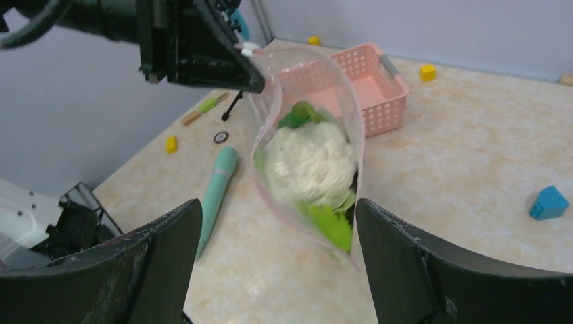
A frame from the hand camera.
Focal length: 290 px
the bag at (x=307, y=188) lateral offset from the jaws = 0.9 in right
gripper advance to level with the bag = 3.3 in
